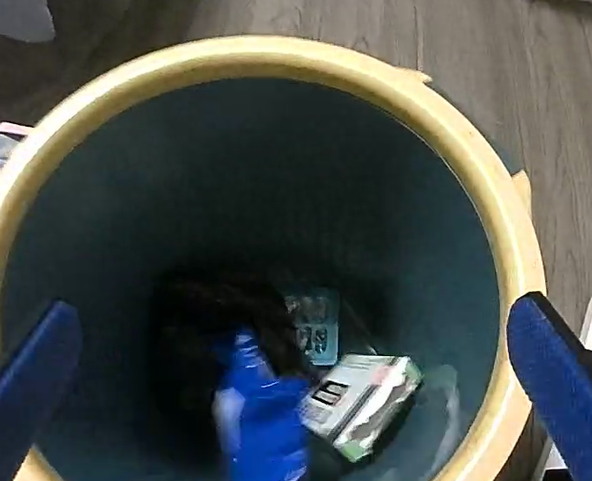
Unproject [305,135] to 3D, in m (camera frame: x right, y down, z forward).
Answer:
(0.005, -0.059, 0.295)

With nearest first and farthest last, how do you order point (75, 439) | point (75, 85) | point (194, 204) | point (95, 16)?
point (75, 439), point (194, 204), point (95, 16), point (75, 85)

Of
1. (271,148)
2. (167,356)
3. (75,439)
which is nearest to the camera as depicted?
(75,439)

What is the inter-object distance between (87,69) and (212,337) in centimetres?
39.5

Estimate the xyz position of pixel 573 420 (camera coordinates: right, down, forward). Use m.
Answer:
(0.048, 0.033, 0.081)

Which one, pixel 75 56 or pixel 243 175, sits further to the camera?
pixel 75 56

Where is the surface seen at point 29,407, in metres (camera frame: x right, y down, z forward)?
(-0.048, 0.032, 0.087)

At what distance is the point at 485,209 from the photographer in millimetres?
225

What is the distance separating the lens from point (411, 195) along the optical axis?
0.938 ft

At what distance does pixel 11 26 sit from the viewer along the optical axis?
0.411 m

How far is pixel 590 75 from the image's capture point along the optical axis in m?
0.570

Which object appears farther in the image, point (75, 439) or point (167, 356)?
point (167, 356)

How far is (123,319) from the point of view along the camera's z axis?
1.187ft

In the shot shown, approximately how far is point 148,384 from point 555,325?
0.346 meters

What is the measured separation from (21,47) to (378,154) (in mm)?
460

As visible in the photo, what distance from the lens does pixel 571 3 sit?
61.9 centimetres

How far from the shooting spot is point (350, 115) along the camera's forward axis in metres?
0.271

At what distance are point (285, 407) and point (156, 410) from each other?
0.363ft

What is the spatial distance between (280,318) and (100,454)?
0.669 ft

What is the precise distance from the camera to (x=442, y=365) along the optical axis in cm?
29.3

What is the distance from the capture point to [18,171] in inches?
9.27

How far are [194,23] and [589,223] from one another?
1.712ft

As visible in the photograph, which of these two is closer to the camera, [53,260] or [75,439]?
[75,439]
